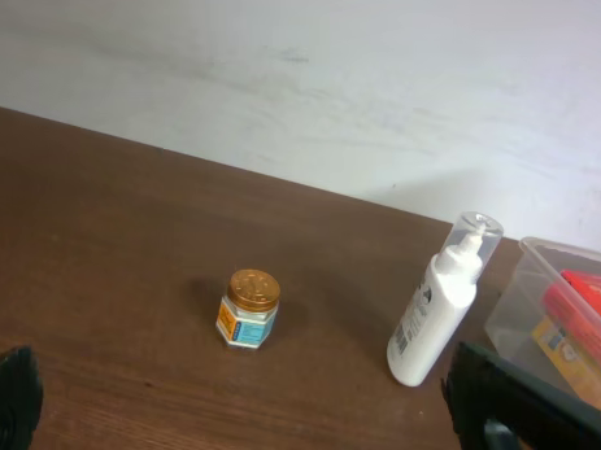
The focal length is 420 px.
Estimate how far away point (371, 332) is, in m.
0.380
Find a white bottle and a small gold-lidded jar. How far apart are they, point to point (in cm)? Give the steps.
White bottle: pixel (444, 296), depth ≈ 29.0 cm
Small gold-lidded jar: pixel (248, 309), depth ≈ 31.1 cm
Offset in the image plane ≈ 13.6 cm
Depth offset = 31.1 − 29.0 = 2.1 cm
Straight-line distance = √(offset in the image plane² + depth offset²) = √(13.6² + 2.1²) = 13.8 cm
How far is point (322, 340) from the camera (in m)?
0.359
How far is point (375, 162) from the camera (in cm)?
61.3
